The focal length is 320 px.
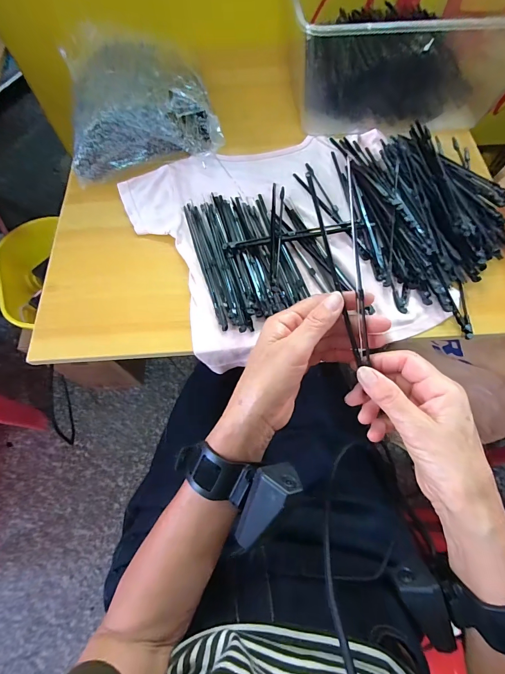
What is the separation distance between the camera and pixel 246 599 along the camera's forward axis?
29.1cm

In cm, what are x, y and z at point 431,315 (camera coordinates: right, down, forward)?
(20.1, -2.4, 36.4)

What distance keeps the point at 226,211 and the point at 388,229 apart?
202 millimetres

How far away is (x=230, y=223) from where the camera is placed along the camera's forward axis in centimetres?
41.0

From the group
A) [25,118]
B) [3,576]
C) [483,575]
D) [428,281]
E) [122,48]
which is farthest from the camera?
[25,118]

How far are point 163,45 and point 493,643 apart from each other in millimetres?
786

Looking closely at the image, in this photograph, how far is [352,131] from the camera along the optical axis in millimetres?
474

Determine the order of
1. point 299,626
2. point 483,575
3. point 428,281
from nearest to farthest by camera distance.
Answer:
point 483,575 → point 299,626 → point 428,281

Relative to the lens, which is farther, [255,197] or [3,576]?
[3,576]

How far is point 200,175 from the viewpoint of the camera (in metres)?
0.448

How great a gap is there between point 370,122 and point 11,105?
1.317 metres

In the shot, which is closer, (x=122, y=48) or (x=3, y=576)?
(x=122, y=48)

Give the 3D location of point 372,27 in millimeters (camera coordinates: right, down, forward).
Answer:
(126, -327, 342)

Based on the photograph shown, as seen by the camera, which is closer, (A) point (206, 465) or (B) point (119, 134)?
(A) point (206, 465)

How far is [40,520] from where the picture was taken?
2.447ft

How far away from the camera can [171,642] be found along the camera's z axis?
26.4 cm

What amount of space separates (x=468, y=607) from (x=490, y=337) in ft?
1.049

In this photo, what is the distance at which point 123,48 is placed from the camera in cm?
48.2

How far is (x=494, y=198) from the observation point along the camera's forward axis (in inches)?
15.05

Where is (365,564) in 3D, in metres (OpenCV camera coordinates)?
(0.115, 0.232, 0.331)

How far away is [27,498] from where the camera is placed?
758mm

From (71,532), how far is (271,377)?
77.7 centimetres

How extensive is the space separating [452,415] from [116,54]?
24.38 inches
